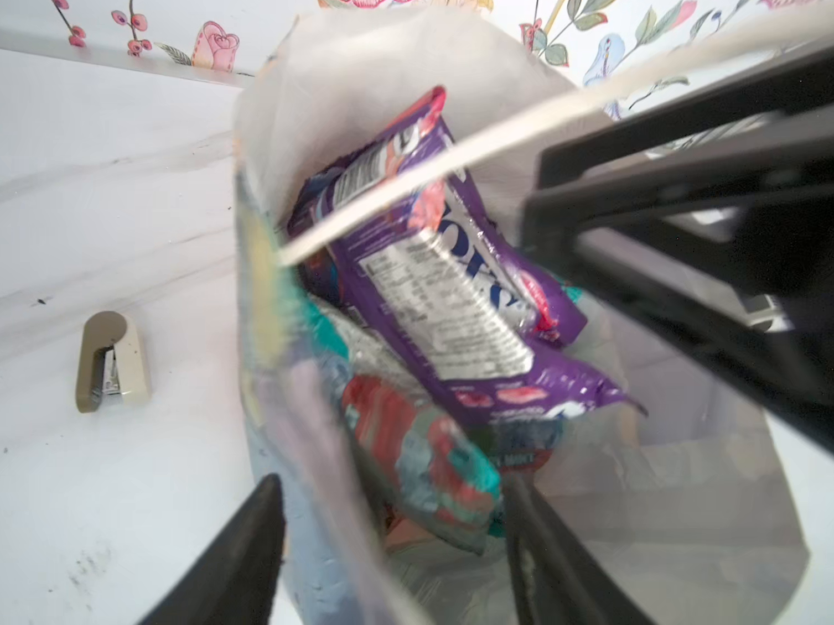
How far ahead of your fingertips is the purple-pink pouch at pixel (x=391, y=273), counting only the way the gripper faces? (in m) 0.061
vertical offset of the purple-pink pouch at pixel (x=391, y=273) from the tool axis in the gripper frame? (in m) up by 0.030
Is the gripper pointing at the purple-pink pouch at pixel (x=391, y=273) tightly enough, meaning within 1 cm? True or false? false
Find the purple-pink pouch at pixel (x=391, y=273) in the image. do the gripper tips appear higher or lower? lower
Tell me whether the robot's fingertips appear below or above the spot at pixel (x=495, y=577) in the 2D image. above
